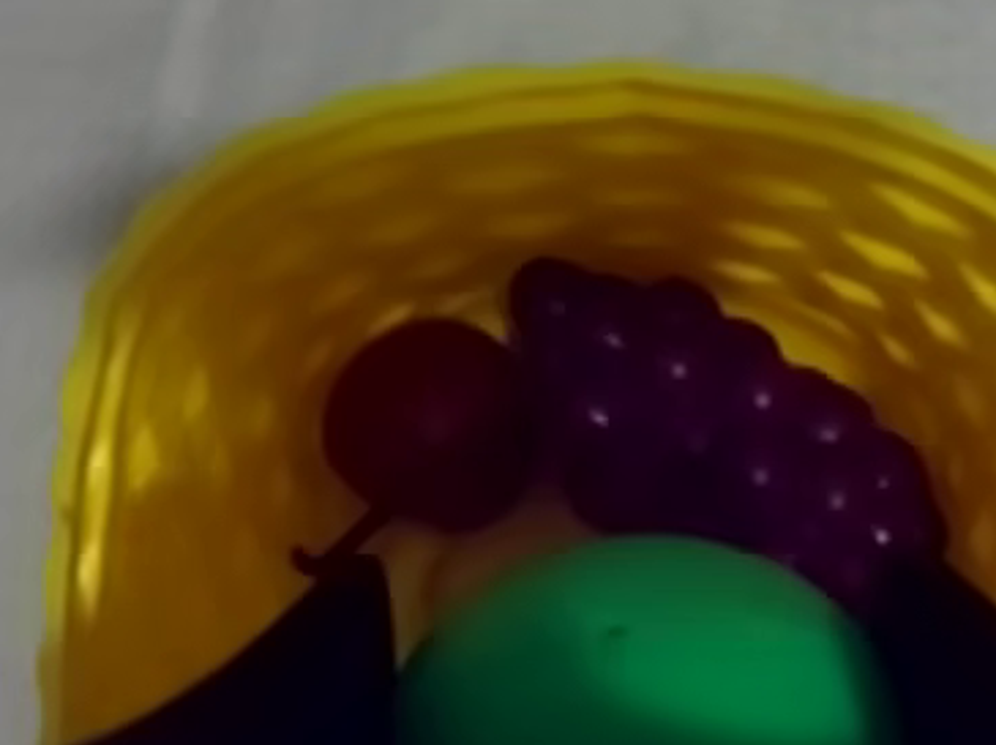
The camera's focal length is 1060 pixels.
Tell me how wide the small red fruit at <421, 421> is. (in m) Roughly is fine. Around 0.05 metres, I'd say.
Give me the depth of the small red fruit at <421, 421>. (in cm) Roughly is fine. Depth: 24 centimetres.
